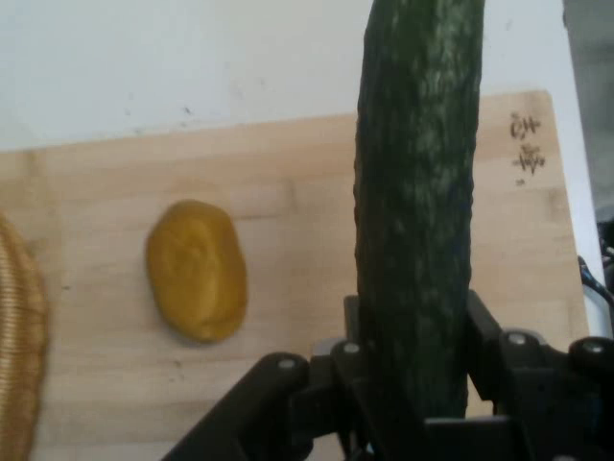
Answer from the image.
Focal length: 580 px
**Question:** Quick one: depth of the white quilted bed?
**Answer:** There isn't a white quilted bed in this view.

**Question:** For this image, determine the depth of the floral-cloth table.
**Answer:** I'd need a view that shows the floral-cloth table, and this one doesn't.

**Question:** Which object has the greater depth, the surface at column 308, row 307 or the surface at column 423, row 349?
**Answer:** the surface at column 308, row 307

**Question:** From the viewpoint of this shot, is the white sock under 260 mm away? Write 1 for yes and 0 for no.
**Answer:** The camera can't see the white sock from here.

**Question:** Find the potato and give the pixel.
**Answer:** column 196, row 270

